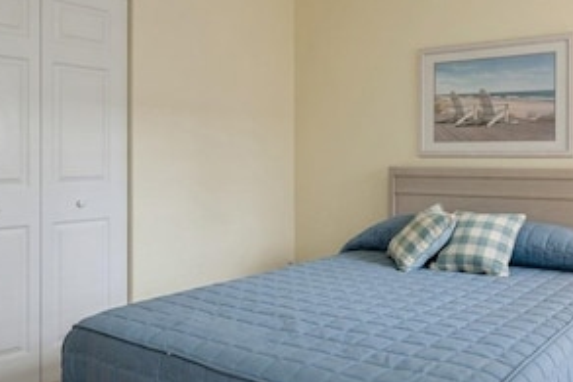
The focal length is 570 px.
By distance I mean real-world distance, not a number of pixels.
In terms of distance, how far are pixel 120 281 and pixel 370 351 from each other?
2222 millimetres

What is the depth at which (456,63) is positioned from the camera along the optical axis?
11.1ft

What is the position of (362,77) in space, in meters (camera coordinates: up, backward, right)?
(0.79, -3.92, 0.54)

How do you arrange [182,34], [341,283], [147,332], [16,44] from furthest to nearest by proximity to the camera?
[182,34] → [16,44] → [341,283] → [147,332]

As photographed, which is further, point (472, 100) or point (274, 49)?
point (274, 49)

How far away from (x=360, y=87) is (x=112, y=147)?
1.59 metres

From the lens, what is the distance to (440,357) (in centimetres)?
161

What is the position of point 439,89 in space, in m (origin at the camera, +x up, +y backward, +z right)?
(0.64, -3.49, 0.97)

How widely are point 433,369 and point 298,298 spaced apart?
871 millimetres

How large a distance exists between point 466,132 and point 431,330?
1847 mm

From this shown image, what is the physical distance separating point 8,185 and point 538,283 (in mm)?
2595

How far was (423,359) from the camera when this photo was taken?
1.61 metres

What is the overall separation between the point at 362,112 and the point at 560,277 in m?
1.88

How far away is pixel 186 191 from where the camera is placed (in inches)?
151

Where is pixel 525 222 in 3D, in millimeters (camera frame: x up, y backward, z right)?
(-168, -2846, 1254)

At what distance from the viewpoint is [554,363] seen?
1651mm

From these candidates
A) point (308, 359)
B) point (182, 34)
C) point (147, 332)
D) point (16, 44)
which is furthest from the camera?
point (182, 34)

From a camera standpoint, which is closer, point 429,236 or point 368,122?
point 429,236

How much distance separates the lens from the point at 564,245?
2578mm

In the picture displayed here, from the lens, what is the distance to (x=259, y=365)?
1.68 m

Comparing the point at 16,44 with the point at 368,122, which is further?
the point at 368,122

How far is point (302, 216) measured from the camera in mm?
4365

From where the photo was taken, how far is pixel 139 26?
352 centimetres
